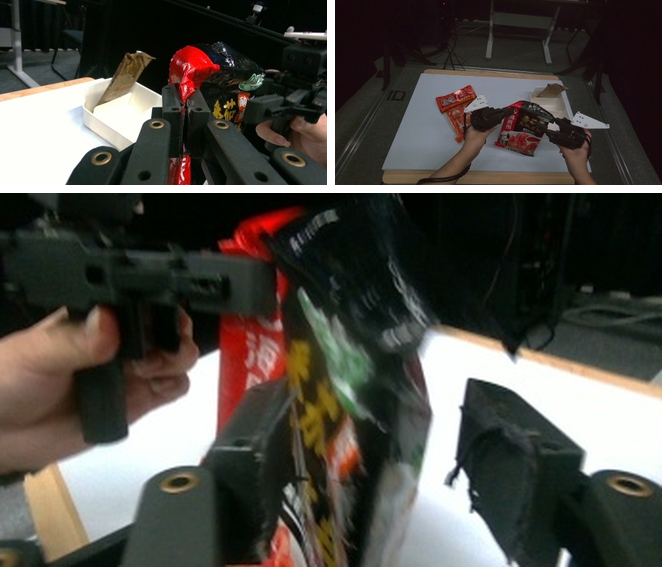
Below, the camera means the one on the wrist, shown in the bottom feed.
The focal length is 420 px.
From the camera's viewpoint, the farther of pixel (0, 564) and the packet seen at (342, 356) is the packet seen at (342, 356).
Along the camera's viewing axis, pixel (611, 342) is 167 centimeters out.
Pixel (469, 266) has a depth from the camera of 158 centimeters.
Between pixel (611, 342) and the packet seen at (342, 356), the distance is 194 centimeters.
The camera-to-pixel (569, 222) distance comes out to 142 centimeters.
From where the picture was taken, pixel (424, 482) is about 37 centimeters away.
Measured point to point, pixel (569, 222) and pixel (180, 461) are 151 centimeters apart.
